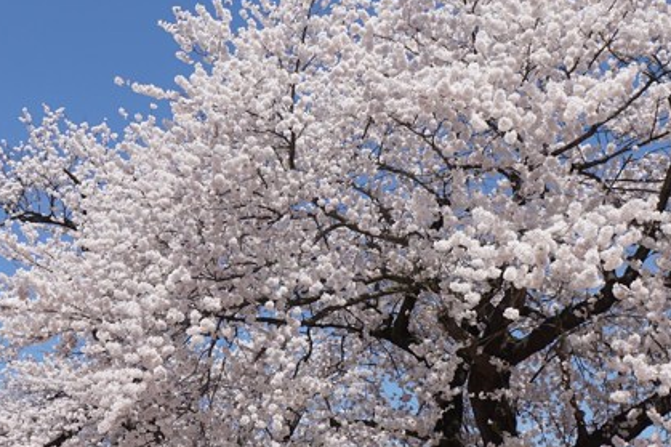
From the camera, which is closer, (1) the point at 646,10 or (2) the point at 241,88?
(1) the point at 646,10

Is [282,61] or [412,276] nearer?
[412,276]

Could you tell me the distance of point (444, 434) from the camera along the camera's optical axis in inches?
373

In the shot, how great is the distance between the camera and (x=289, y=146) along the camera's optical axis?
33.0 ft

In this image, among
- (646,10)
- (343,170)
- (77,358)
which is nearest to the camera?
(646,10)

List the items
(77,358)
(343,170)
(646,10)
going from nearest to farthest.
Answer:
(646,10) → (343,170) → (77,358)

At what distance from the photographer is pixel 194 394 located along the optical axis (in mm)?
10863

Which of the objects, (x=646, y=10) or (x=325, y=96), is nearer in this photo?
(x=646, y=10)

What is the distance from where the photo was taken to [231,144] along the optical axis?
10542mm

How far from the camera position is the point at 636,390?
8.99m

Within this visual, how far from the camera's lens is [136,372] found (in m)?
9.14

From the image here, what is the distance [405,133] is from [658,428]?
14.9ft

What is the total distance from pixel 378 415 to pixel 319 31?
4953mm

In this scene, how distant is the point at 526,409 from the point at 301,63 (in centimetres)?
526

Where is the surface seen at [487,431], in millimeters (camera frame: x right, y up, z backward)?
(1619, -2226, -8930)

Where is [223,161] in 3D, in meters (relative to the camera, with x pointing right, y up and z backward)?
(-1.33, 0.72, -10.15)

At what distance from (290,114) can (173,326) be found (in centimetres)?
279

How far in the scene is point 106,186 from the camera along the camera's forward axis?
1472 cm

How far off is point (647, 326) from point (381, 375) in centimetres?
375

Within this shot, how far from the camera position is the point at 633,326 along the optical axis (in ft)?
31.5

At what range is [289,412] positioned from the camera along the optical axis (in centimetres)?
958

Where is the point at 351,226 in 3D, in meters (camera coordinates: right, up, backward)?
(0.18, -0.05, -9.58)

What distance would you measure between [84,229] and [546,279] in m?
8.00
